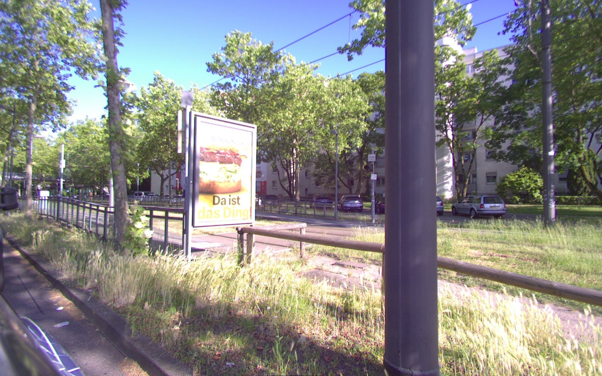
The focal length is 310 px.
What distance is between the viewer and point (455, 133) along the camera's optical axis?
32.8 meters

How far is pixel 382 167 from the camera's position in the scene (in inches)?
1816

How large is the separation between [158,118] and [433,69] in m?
29.8

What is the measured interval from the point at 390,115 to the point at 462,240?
8.39 m

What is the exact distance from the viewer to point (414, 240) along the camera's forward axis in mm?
8978

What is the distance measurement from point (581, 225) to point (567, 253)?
18.1 feet

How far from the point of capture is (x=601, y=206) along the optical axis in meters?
25.2

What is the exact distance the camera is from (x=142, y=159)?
4590 cm

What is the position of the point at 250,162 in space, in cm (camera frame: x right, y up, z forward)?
(-91, 48, 622)

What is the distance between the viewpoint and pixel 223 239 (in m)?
9.53

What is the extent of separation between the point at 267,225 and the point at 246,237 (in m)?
4.97

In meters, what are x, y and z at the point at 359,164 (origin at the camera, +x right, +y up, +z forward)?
(8.69, 3.02, 42.91)

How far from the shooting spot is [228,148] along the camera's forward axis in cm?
584

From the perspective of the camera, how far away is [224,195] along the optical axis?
5.73 metres

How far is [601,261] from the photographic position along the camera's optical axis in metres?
5.84

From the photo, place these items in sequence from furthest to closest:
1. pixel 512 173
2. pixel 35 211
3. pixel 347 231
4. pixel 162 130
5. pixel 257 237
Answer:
pixel 512 173, pixel 162 130, pixel 35 211, pixel 347 231, pixel 257 237

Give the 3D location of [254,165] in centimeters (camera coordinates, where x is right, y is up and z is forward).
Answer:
(-84, 41, 627)

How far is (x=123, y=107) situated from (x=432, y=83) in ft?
17.4

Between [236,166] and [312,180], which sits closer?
[236,166]

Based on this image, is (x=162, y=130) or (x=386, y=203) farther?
(x=162, y=130)

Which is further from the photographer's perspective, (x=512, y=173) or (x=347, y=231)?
(x=512, y=173)

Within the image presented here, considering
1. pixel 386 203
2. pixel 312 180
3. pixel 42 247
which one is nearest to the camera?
pixel 42 247

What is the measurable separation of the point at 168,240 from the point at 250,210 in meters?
4.20
